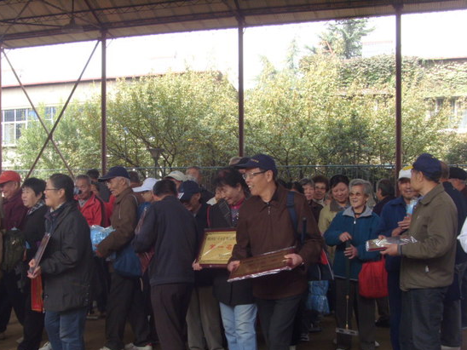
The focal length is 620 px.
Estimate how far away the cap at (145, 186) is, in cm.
545.0
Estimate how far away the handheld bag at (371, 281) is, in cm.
522.0
